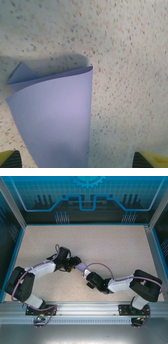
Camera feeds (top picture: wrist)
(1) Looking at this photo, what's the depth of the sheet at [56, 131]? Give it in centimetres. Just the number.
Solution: 15.6
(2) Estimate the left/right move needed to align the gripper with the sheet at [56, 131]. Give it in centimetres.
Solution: 1.8 left
